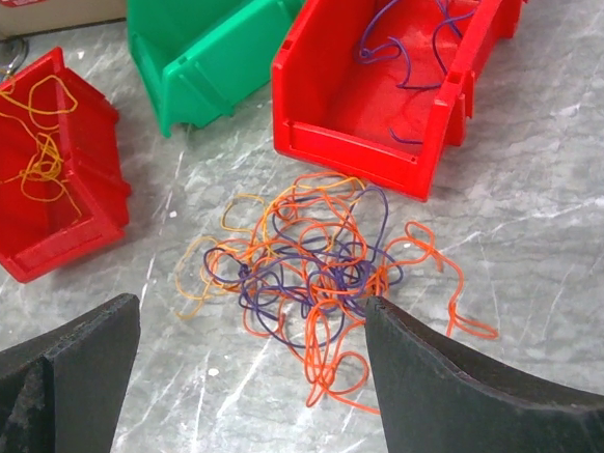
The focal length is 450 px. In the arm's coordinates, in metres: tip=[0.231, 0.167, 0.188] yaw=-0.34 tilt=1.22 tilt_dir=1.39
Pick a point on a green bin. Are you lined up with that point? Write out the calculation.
Green bin: pixel (204, 41)
Going straight down, the gripper lands at: (367, 348)
Error right in the picture ≈ -0.085 m
Error up in the picture ≈ 0.216 m
Picture right, in the arm's axes = (cos(yaw), sin(yaw)) = (cos(-0.34), sin(-0.34)) = (0.943, -0.333)
Picture up, in the arm's axes = (-sin(yaw), cos(yaw)) = (0.333, 0.943)
Move = error right · picture right + error up · picture up = -0.085 · (0.943, -0.333) + 0.216 · (0.333, 0.943) = (-0.008, 0.232) m
New position = tip + move = (0.231, 0.167) + (-0.008, 0.232) = (0.223, 0.399) m
Length of the move = √((-0.008)² + 0.232²) = 0.232 m
Lined up (within 0.02 m)? 0.232 ≥ 0.02, so no
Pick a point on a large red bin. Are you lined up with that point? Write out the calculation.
Large red bin: pixel (341, 104)
Going straight down, the gripper lands at: (367, 348)
Error right in the picture ≈ -0.006 m
Error up in the picture ≈ 0.191 m
Picture right, in the arm's axes = (cos(yaw), sin(yaw)) = (cos(-0.34), sin(-0.34)) = (0.943, -0.333)
Picture up, in the arm's axes = (-sin(yaw), cos(yaw)) = (0.333, 0.943)
Move = error right · picture right + error up · picture up = -0.006 · (0.943, -0.333) + 0.191 · (0.333, 0.943) = (0.058, 0.182) m
New position = tip + move = (0.231, 0.167) + (0.058, 0.182) = (0.289, 0.349) m
Length of the move = √(0.058² + 0.182²) = 0.191 m
Lined up (within 0.02 m)? 0.191 ≥ 0.02, so no
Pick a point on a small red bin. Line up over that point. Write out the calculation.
Small red bin: pixel (11, 235)
Going straight down, the gripper lands at: (367, 348)
Error right in the picture ≈ -0.310 m
Error up in the picture ≈ 0.109 m
Picture right, in the arm's axes = (cos(yaw), sin(yaw)) = (cos(-0.34), sin(-0.34)) = (0.943, -0.333)
Picture up, in the arm's axes = (-sin(yaw), cos(yaw)) = (0.333, 0.943)
Move = error right · picture right + error up · picture up = -0.310 · (0.943, -0.333) + 0.109 · (0.333, 0.943) = (-0.256, 0.206) m
New position = tip + move = (0.231, 0.167) + (-0.256, 0.206) = (-0.025, 0.373) m
Length of the move = √((-0.256)² + 0.206²) = 0.329 m
Lined up before the move (within 0.02 m)? 0.329 ≥ 0.02, so no
